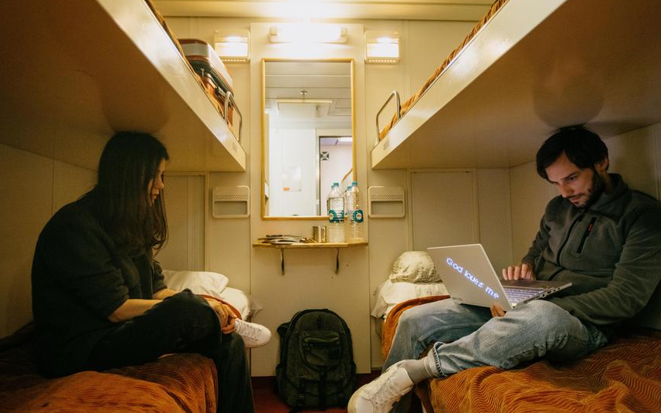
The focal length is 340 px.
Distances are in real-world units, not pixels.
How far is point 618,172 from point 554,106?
576 millimetres

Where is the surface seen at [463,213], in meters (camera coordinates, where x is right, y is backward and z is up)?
(0.83, -2.10, -0.04)

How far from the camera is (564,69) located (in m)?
0.79

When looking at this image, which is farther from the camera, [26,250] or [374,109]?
[374,109]

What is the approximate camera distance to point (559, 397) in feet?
2.25

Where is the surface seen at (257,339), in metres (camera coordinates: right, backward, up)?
(-0.27, -1.24, -0.49)

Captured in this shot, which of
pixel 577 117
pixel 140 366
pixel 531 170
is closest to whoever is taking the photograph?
pixel 140 366

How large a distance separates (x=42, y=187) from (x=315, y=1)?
64.7 inches

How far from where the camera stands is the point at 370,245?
2.02m

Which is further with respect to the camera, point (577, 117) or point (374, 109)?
point (374, 109)

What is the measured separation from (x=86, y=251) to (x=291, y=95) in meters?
1.53

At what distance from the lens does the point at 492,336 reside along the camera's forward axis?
896 mm

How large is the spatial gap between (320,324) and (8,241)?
1.37 metres

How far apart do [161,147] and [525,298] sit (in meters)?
1.24

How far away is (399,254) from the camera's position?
6.66 feet

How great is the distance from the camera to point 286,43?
209cm

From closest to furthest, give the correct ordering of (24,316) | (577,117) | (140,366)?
(140,366), (577,117), (24,316)

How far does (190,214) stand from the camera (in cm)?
199

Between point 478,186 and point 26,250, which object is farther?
point 478,186

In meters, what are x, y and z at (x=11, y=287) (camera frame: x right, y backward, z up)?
(-1.22, -1.31, -0.31)

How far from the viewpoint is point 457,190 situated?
2.11m

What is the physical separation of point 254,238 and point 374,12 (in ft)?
5.02

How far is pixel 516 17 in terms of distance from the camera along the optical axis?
2.20ft
